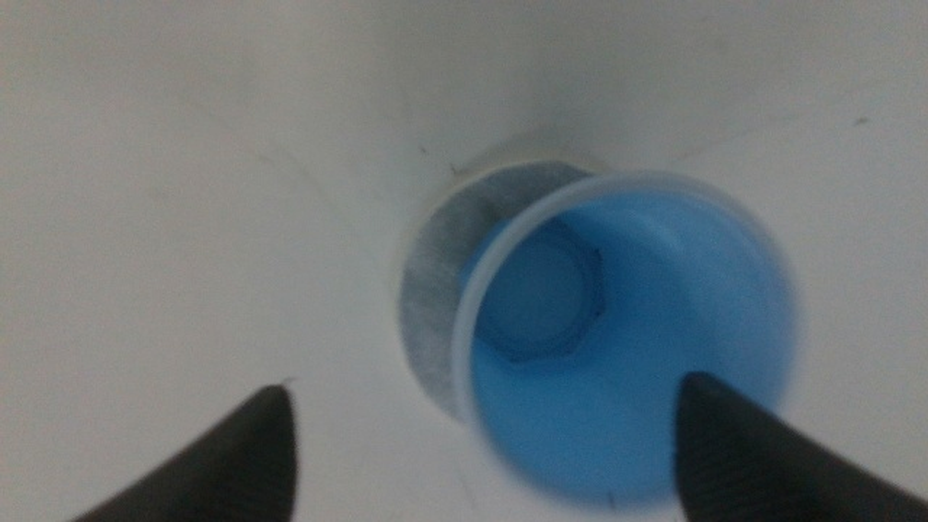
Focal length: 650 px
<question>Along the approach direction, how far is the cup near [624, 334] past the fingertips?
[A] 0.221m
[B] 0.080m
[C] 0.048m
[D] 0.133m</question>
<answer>[B]</answer>
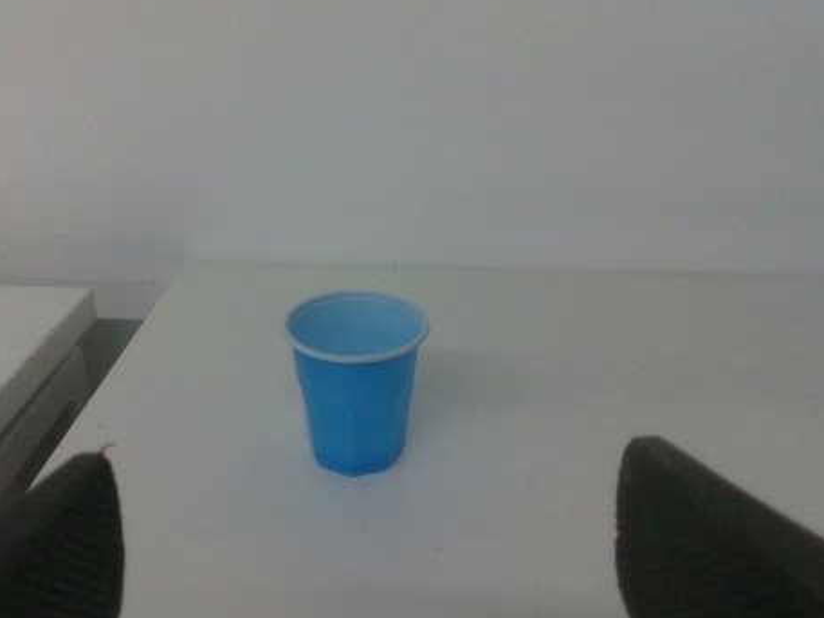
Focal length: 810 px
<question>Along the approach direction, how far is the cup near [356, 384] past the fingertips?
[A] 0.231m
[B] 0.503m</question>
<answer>[A]</answer>
